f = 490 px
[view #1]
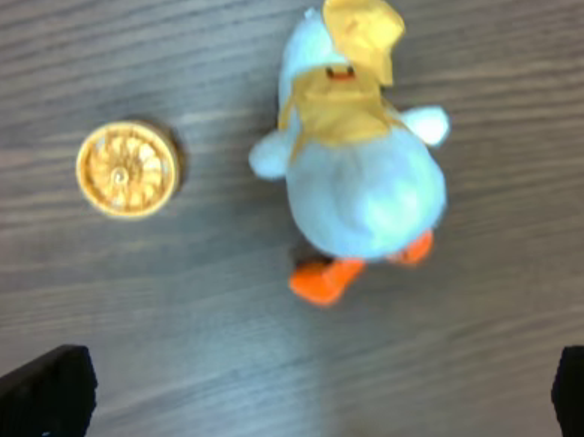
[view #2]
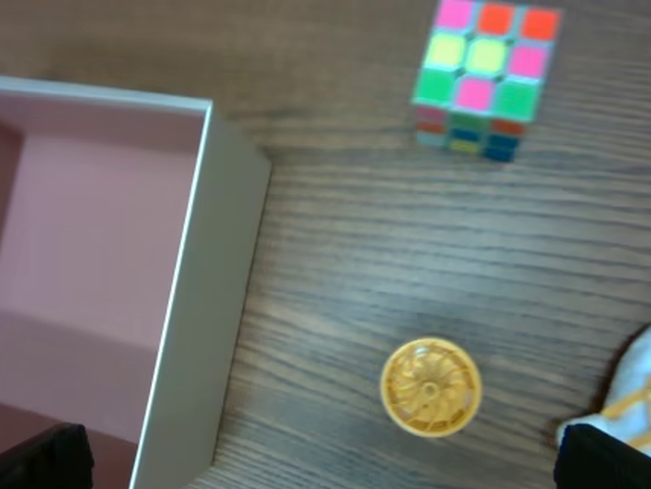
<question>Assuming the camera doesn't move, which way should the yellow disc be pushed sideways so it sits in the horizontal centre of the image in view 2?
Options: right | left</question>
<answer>left</answer>
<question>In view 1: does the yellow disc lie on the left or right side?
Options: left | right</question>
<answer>left</answer>
